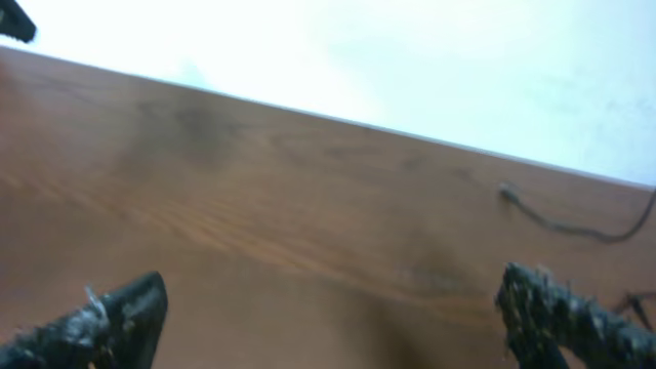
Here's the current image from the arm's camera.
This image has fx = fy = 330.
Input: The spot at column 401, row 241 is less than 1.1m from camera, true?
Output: yes
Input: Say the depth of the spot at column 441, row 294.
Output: 0.407m
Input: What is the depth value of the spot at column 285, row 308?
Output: 0.383m
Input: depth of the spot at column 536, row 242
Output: 0.474m
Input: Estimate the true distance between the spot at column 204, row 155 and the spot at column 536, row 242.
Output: 0.535m
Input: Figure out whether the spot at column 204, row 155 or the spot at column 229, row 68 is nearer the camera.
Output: the spot at column 204, row 155
